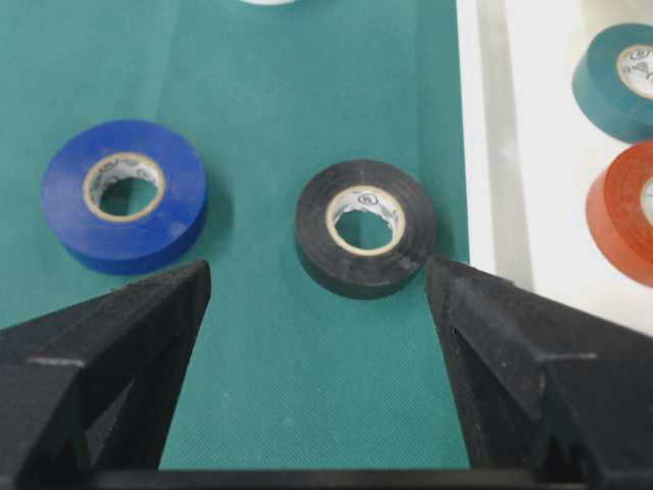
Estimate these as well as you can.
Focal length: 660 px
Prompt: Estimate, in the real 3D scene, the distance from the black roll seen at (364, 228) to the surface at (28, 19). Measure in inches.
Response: 8.7 inches

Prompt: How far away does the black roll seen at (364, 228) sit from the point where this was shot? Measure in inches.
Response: 12.8 inches

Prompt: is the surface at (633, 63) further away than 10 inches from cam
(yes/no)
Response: yes

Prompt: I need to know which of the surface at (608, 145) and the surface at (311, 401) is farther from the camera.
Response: the surface at (608, 145)

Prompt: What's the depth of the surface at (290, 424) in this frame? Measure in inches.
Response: 11.1 inches

